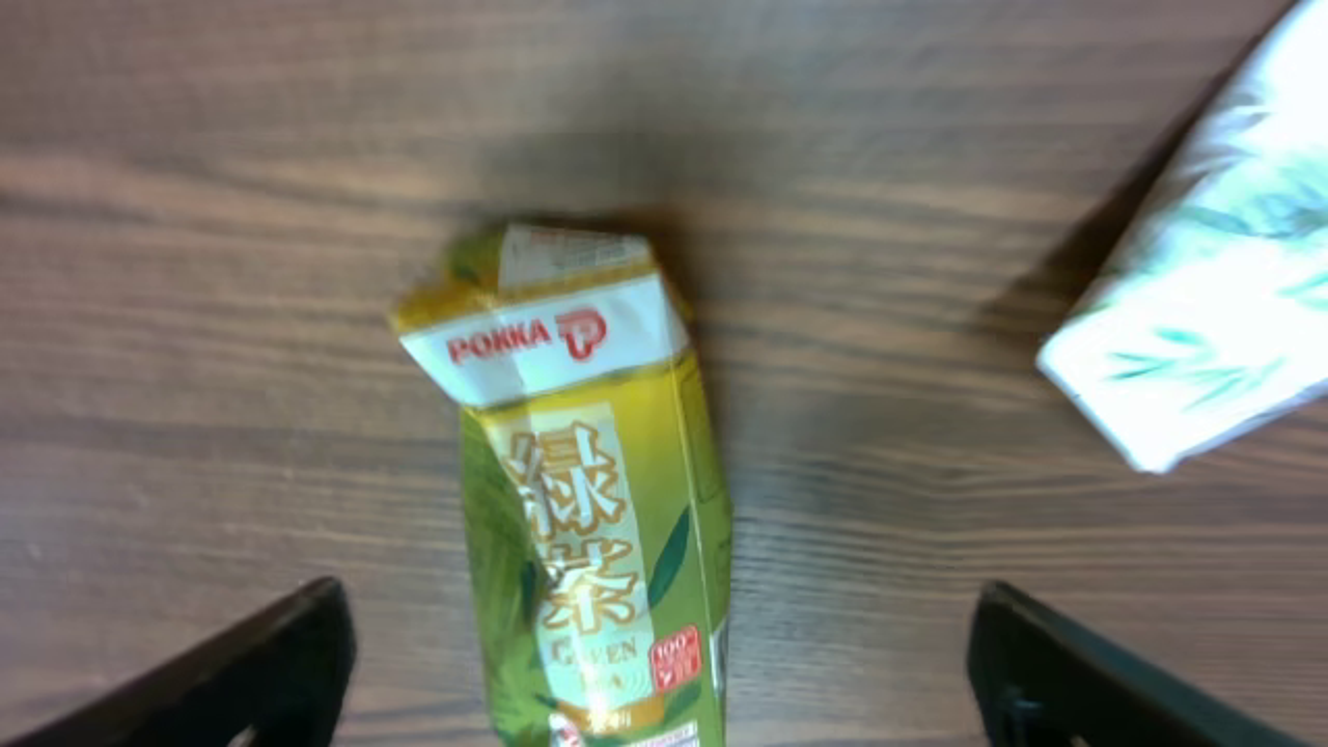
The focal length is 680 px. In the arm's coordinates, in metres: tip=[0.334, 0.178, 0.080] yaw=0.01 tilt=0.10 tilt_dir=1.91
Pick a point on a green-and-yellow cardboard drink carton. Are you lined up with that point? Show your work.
Green-and-yellow cardboard drink carton: pixel (542, 330)
Where the gripper would land: (665, 480)
Error right in the picture ≈ -0.023 m
Error up in the picture ≈ 0.030 m
Picture right, in the arm's axes = (cos(yaw), sin(yaw)) = (cos(0.01), sin(0.01)) = (1.000, 0.010)
Picture up, in the arm's axes = (-sin(yaw), cos(yaw)) = (-0.010, 1.000)
Move = error right * picture right + error up * picture up = -0.023 * (1.000, 0.010) + 0.030 * (-0.010, 1.000) = (-0.023, 0.030) m
Goal = tip + move = (0.334, 0.178) + (-0.023, 0.030) = (0.311, 0.208) m
Length of the move = sqrt((-0.023)^2 + 0.030^2) = 0.038 m
Lined up (within 0.02 m)? 0.038 >= 0.02, so no
